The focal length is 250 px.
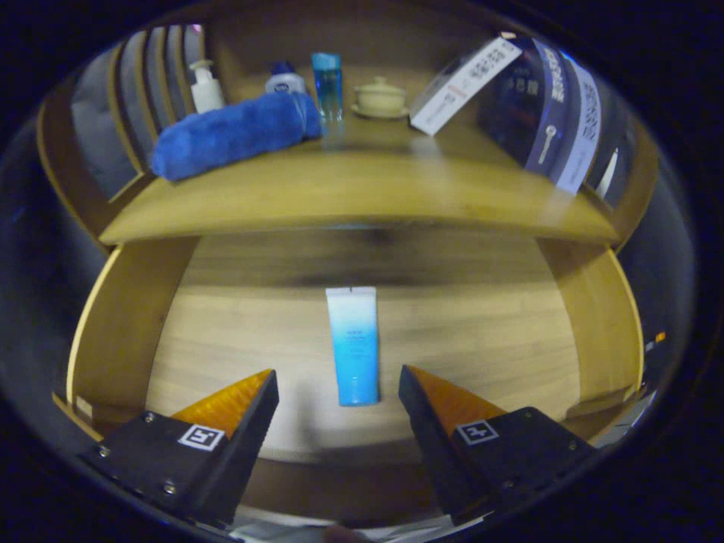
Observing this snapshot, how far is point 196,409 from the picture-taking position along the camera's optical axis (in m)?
0.074

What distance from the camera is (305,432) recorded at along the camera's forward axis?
0.144 meters

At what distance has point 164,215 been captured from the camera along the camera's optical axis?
5.75 inches

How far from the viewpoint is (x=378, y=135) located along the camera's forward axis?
9.51 inches

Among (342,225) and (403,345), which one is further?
(403,345)

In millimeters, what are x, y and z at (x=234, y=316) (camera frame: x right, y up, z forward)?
(-112, -45, 193)

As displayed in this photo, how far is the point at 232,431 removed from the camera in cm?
6.5

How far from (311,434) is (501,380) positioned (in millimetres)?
162

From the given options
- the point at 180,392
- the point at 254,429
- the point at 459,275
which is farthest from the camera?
the point at 459,275

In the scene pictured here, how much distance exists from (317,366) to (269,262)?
0.125m

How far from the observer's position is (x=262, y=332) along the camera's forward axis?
0.186 meters

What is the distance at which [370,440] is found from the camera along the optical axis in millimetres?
143

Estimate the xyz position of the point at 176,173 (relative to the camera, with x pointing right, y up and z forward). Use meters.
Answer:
(-0.166, 0.107, 0.161)

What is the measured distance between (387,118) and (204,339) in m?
0.379

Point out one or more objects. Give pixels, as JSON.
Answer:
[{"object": "blue-and-white plastic tube", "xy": [354, 343]}, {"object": "open wooden drawer", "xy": [121, 332]}]

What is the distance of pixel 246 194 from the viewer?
15.7 centimetres

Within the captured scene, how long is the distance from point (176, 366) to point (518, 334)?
316 mm
